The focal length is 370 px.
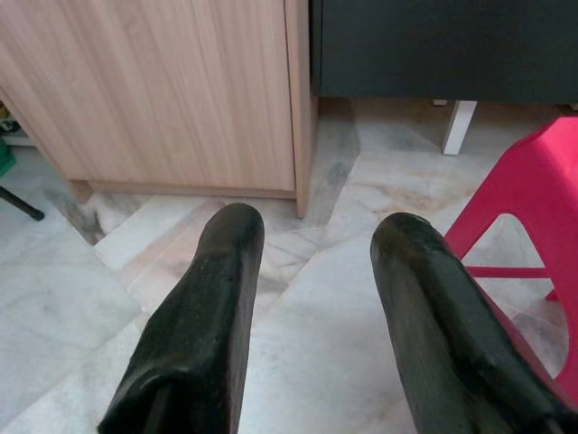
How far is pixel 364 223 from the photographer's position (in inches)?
32.60

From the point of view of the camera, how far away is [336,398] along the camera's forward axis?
59.4cm

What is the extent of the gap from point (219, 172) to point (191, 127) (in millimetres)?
115

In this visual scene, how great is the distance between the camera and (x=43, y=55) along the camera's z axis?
0.610m

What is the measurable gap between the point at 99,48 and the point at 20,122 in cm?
28.3

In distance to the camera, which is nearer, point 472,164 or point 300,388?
point 300,388

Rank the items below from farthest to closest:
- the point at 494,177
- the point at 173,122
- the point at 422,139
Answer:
the point at 422,139 → the point at 173,122 → the point at 494,177

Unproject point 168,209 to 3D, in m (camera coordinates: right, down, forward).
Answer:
(-0.292, -0.016, 0.880)

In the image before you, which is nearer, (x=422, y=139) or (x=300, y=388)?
(x=300, y=388)

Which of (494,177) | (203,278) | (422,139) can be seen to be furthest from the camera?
(422,139)

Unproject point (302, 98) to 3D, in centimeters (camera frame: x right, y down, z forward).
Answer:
(2.1, -20.8, 65.1)

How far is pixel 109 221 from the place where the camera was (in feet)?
2.838

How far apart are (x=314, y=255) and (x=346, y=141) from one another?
38.9cm

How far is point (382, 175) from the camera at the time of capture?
3.039 feet

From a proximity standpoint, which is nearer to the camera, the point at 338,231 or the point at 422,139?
the point at 338,231

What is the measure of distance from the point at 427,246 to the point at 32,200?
1.091m

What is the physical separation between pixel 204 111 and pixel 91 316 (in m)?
0.452

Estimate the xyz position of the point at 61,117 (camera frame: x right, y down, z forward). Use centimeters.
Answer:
(-44.2, -18.9, 70.8)

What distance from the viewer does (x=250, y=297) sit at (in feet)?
0.285

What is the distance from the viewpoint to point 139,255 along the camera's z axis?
0.799 m

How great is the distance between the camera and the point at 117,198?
0.911 m

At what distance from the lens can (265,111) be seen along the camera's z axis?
0.639 m

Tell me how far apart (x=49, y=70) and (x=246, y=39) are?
1.182 ft
